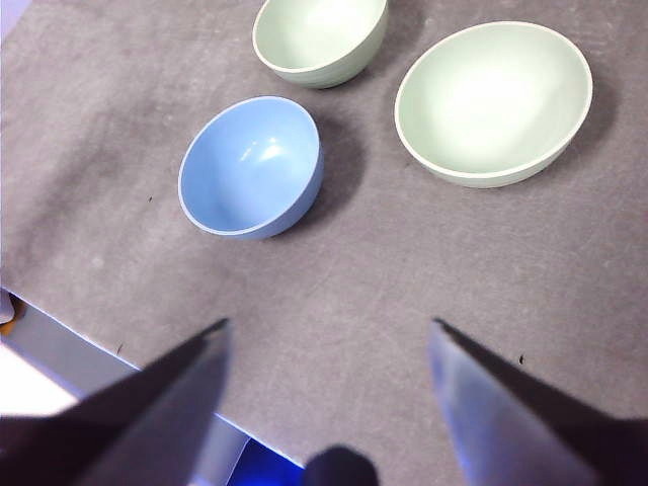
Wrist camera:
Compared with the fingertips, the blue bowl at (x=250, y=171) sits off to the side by 8.0 cm left.
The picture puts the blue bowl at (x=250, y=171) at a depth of 45.4 cm.
